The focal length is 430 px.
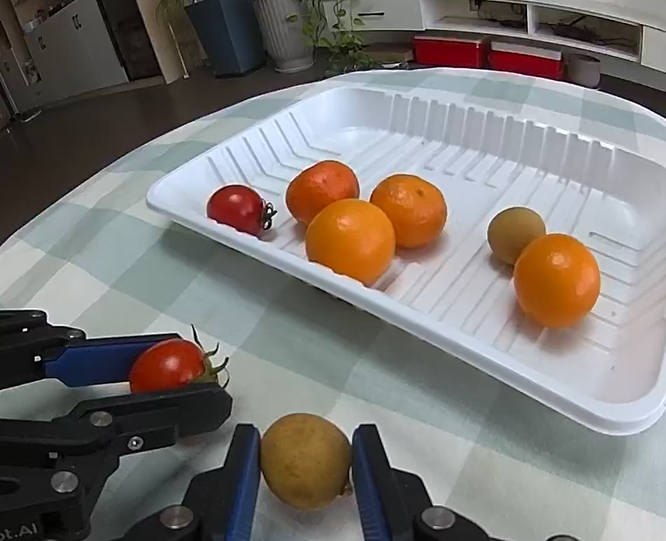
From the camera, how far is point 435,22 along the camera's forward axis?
183.0cm

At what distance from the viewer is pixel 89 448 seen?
9.6cm

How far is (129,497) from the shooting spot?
5.31 inches

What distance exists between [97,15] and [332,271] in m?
3.637

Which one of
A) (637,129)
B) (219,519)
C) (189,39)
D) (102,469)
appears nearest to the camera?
(219,519)

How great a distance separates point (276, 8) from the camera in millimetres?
1988

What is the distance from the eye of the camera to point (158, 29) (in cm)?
250.5

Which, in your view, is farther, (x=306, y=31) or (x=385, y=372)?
(x=306, y=31)

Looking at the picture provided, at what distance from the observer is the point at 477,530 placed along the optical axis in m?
0.070

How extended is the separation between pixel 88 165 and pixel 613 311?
2305mm

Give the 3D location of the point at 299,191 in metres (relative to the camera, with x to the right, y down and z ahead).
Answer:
(-0.017, -0.040, 0.216)

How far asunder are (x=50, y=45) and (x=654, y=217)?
459.3cm

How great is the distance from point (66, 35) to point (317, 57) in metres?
2.470

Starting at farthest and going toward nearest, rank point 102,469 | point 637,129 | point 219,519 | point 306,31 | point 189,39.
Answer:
point 189,39, point 306,31, point 637,129, point 102,469, point 219,519

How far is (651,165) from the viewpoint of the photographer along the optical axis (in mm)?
204

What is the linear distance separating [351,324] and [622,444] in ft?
0.396

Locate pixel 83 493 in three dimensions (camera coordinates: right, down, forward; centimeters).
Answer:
(-6.1, 5.3, 8.1)

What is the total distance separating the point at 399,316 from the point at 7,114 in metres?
5.835

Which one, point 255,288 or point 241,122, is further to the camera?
point 241,122

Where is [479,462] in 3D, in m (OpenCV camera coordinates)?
(0.050, 0.062, 0.127)

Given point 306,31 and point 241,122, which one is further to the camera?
point 306,31

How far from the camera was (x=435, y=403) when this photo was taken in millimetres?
146

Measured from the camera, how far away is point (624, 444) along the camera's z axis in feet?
0.386
